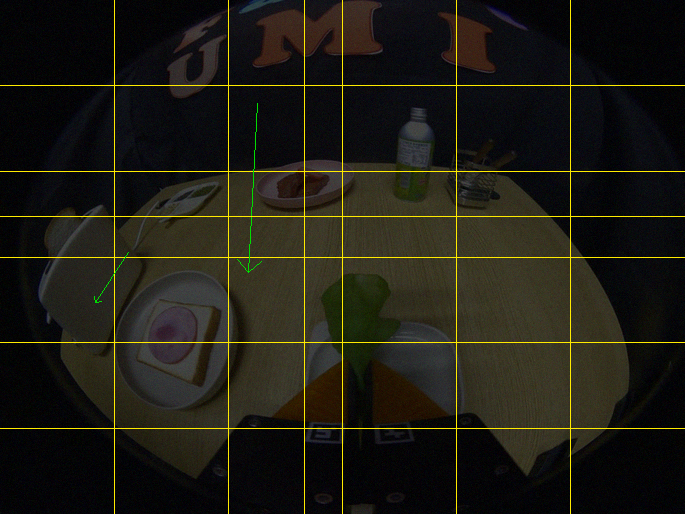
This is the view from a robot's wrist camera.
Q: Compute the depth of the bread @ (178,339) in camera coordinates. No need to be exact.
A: 0.19 m
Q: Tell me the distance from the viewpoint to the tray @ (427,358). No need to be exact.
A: 0.19 m
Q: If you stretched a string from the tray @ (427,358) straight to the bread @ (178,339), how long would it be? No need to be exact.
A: 0.26 m
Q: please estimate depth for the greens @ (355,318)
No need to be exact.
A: 0.15 m
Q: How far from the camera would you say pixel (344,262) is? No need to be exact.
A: 0.31 m
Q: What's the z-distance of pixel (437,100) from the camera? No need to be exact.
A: 0.46 m
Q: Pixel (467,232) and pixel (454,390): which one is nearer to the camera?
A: Pixel (454,390)
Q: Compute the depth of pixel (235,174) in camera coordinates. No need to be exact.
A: 0.63 m
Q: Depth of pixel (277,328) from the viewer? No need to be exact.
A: 0.24 m
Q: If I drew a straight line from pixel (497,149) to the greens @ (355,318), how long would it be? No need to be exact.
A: 0.74 m
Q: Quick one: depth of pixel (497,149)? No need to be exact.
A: 0.53 m
